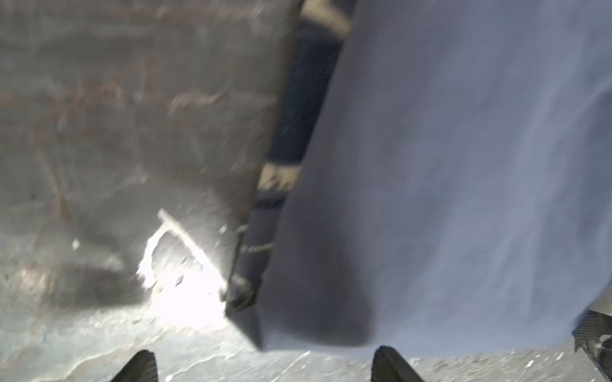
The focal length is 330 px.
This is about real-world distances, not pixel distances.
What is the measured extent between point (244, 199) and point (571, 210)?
0.12 metres

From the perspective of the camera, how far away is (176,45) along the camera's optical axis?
85mm

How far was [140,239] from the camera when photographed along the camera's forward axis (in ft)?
0.31

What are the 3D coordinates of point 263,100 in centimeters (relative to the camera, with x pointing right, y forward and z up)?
(-1.4, 10.1, 2.6)

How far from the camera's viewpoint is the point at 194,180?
98 millimetres

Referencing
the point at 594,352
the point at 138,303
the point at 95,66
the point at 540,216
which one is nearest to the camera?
the point at 95,66

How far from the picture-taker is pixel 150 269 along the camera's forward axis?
9.9cm

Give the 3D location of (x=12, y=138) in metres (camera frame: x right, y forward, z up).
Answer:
(-0.073, 0.073, 0.012)

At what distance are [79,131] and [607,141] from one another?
17.4 centimetres

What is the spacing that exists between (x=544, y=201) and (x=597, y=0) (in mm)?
58

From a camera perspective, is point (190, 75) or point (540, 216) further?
point (540, 216)

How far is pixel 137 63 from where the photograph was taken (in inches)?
3.22

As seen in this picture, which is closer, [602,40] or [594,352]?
[602,40]

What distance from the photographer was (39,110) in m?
0.07

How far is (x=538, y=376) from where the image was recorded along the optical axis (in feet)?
0.84

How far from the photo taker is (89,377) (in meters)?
0.10

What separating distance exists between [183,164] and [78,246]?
3.7 centimetres

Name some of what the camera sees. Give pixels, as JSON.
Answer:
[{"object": "blue cloth", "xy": [484, 133]}]
